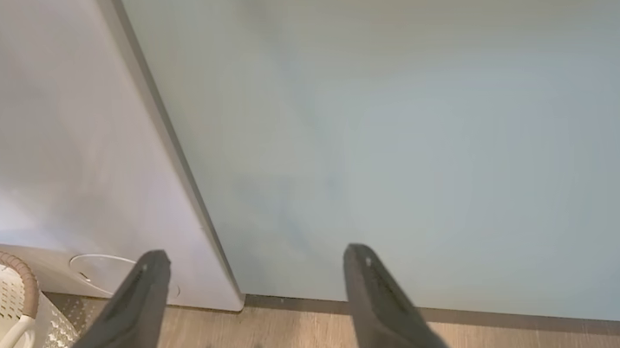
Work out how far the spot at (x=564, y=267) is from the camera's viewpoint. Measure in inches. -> ~11.7 in
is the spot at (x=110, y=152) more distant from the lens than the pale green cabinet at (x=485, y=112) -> yep
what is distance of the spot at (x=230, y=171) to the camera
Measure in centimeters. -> ~24.2 cm
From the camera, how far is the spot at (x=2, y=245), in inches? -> ~14.0 in
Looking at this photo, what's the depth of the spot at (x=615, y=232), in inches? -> ~10.3 in
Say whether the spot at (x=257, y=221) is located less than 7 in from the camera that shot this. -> nope
